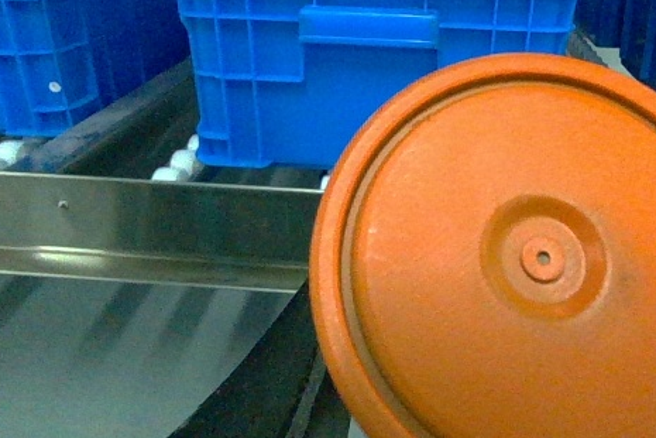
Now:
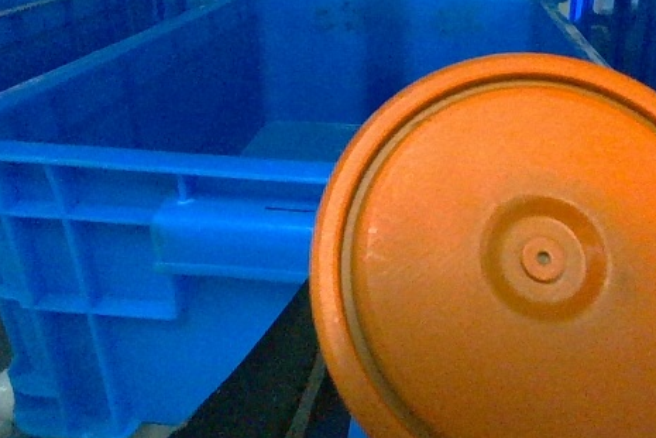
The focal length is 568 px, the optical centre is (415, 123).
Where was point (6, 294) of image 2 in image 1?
[205, 73]
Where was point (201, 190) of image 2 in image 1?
[323, 2]
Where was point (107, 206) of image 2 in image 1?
[271, 12]
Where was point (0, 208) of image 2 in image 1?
[214, 13]
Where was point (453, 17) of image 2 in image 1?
out of view
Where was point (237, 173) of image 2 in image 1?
out of view
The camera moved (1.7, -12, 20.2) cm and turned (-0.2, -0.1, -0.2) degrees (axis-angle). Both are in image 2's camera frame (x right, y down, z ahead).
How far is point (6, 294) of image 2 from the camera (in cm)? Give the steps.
Same point in image 1: (205, 73)
Lens distortion: small
Corrected for the turn = (205, 73) rotated by (0.2, 0.1, 0.2) degrees = (206, 70)
Disparity in y = 70 - 294 = -224 px
Pixels from centre = 70 - 123 = -53 px
Depth = (focal length × move down - pixels from centre × move ahead) / disparity = (568 × (-12) - (-53) × 20.2) / (-224) = (-6816 - (-1070.6)) / (-224) = -5745.4 / (-224) = 25.6 cm
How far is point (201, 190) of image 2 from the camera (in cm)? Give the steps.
Same point in image 1: (323, 2)
Lens distortion: small
Corrected for the turn = (323, 2) rotated by (0.2, 0.1, 0.2) degrees = (324, 0)
Disparity in y = 0 - 190 = -190 px
Pixels from centre = 0 - 123 = -123 px
Depth = (focal length × move down - pixels from centre × move ahead) / disparity = (568 × (-12) - (-123) × 20.2) / (-190) = (-6816 - (-2484.6)) / (-190) = -4331.4 / (-190) = 22.8 cm
